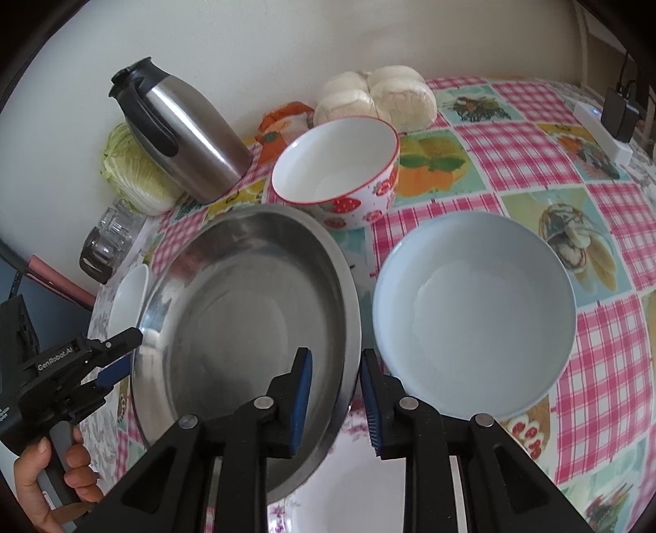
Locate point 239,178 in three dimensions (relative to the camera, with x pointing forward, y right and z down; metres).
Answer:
(0.349, -0.146, -0.174)

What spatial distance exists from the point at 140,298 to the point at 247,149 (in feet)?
0.959

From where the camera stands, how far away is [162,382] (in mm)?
193

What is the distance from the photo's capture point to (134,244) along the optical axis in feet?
1.376

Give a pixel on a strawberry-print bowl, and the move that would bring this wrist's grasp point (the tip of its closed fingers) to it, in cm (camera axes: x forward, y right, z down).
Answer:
(336, 171), offset (11.1, 0.3, -15.7)

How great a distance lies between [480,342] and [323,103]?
27.7 cm

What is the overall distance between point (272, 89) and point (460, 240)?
1.482 ft

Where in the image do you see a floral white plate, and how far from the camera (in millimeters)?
(348, 491), 130 millimeters

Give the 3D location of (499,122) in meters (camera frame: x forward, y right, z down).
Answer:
(0.213, 0.211, -0.210)

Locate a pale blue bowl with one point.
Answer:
(475, 315)

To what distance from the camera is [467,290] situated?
0.140m

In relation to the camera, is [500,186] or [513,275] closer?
[513,275]

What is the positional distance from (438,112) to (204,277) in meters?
0.355

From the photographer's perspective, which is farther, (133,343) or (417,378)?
(133,343)

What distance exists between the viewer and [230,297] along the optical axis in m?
0.209

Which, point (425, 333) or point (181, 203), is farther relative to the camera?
point (181, 203)

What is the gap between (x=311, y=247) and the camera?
0.163 meters

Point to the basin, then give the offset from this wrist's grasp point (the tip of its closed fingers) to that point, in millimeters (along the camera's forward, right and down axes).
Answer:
(246,295), offset (73, -73, -31)

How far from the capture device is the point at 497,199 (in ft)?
0.593

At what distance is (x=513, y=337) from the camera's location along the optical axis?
0.116m

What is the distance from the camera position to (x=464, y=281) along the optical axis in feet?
0.465
